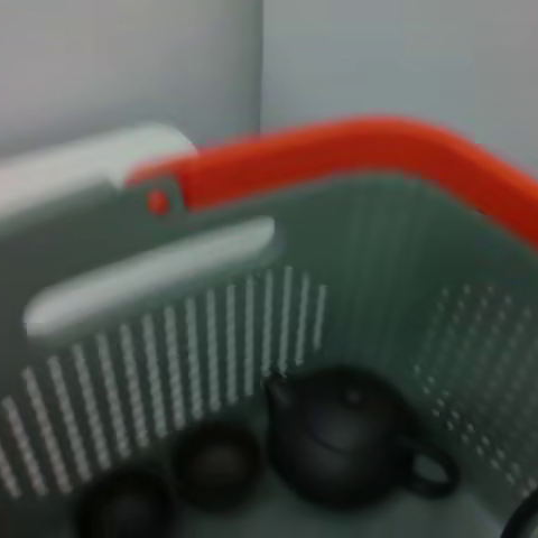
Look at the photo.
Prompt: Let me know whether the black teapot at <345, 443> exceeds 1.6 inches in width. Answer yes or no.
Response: yes

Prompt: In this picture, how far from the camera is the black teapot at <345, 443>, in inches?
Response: 13.3 inches

